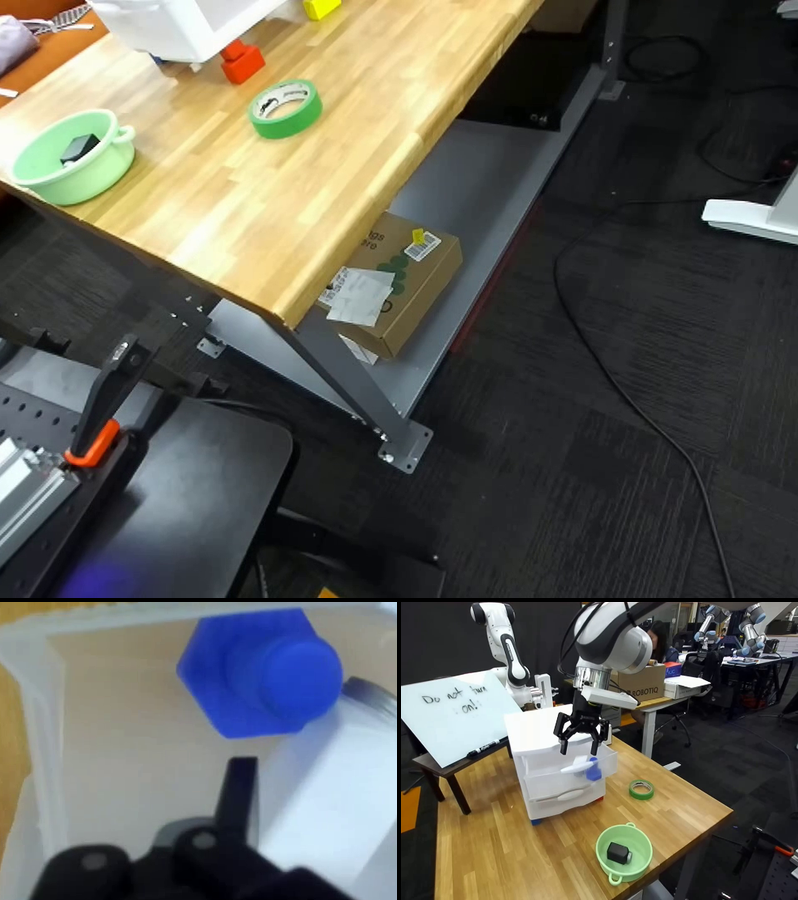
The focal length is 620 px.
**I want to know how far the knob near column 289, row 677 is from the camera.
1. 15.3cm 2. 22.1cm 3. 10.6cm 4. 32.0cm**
1. 15.3cm

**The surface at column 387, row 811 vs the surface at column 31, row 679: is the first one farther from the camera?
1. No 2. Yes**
2. Yes

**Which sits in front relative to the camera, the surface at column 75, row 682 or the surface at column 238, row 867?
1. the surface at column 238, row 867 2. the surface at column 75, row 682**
1. the surface at column 238, row 867

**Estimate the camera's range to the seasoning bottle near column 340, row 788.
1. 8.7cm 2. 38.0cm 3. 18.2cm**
3. 18.2cm

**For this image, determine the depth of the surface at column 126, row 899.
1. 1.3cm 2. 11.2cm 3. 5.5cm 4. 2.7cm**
2. 11.2cm

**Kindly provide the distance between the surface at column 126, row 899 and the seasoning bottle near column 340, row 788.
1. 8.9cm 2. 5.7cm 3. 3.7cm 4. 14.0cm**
1. 8.9cm

